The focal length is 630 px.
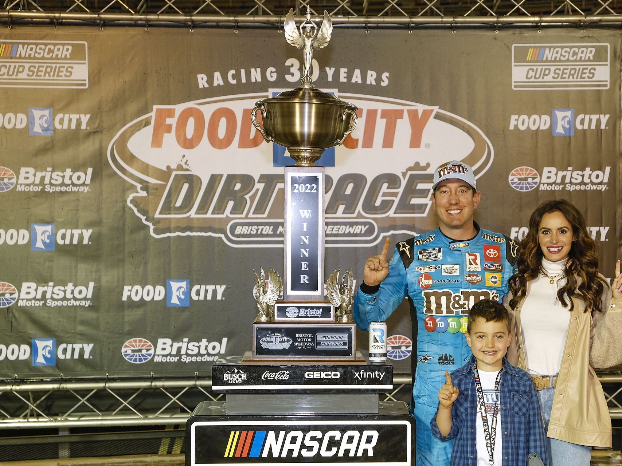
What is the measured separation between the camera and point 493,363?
225cm

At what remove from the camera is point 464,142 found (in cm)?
398

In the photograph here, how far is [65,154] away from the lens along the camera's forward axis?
3946 mm

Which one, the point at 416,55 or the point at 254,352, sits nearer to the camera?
the point at 254,352

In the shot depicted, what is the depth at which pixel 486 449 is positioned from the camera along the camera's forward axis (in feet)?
7.13

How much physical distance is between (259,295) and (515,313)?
994mm

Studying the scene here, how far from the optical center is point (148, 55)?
156 inches

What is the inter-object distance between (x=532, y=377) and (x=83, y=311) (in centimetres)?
274

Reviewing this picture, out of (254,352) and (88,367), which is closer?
(254,352)

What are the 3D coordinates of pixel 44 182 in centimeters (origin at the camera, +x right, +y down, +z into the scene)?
(-165, -31, 394)

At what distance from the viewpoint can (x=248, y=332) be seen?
13.0 ft

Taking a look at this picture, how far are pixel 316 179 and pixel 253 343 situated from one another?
677mm

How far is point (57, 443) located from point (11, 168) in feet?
6.21

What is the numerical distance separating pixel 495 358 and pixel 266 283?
898mm

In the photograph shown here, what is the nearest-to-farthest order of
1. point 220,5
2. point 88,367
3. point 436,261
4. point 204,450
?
point 204,450, point 436,261, point 88,367, point 220,5

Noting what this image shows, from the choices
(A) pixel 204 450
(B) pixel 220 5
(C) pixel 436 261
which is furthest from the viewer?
(B) pixel 220 5

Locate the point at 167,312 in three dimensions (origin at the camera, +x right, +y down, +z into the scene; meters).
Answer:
(-0.89, 0.49, 3.95)

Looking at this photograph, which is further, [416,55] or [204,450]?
[416,55]

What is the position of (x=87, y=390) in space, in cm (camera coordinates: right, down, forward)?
(-138, 97, 394)

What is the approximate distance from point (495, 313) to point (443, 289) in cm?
39

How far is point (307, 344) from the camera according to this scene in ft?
7.63

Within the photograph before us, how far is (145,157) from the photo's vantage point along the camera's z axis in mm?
3970

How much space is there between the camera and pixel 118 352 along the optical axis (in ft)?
12.9
